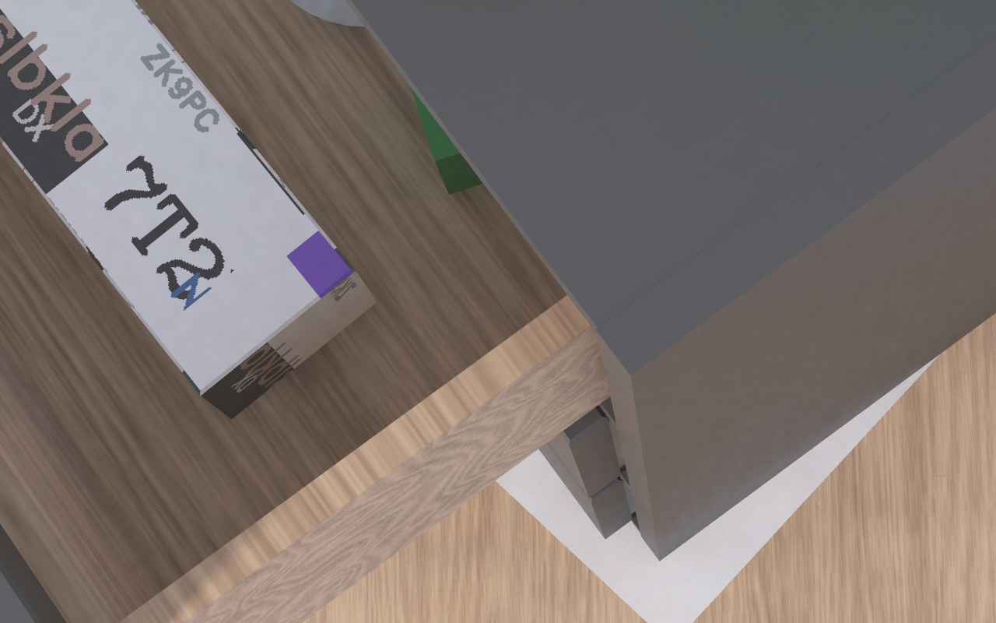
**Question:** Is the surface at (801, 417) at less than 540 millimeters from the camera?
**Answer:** no

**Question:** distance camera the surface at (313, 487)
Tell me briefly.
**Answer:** 473 millimeters.

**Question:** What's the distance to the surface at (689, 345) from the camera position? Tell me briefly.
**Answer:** Roughly 450 millimeters from the viewpoint.

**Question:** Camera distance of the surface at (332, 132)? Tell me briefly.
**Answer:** Approximately 585 millimeters.

